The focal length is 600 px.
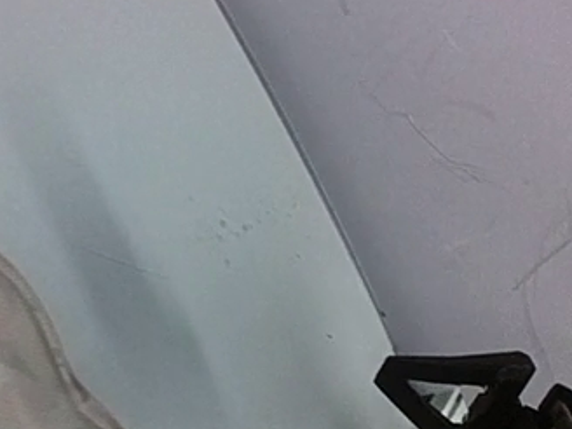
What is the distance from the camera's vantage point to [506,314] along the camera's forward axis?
23.44 inches

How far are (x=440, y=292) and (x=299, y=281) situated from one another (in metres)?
0.179

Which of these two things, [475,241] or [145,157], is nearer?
[145,157]

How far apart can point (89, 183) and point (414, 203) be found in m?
0.346

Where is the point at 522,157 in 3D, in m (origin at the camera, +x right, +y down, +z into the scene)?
(0.228, -0.058, 0.548)

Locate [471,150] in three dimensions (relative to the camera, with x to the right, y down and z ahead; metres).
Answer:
(0.183, -0.065, 0.571)

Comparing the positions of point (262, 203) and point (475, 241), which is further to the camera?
point (475, 241)

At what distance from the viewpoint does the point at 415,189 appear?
61.2 centimetres

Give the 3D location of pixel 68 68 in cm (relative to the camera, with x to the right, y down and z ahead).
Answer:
(-16.1, -11.4, 42.4)

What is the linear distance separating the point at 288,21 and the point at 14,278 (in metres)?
0.426

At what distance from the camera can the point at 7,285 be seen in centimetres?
32.6

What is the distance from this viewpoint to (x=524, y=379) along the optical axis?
10.79 inches

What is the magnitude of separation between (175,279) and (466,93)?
33.4cm

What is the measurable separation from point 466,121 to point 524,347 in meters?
0.242

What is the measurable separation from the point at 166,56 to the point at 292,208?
0.601ft

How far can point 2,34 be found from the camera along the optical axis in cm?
38.8

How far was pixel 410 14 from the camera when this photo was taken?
0.566 metres

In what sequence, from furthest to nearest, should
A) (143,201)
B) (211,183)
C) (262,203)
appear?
(262,203)
(211,183)
(143,201)

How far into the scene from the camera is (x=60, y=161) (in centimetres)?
38.8

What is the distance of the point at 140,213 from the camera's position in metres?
0.426

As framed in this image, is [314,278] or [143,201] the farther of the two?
[314,278]

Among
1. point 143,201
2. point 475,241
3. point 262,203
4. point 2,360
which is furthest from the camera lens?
point 475,241

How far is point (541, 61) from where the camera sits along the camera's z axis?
51.6 cm
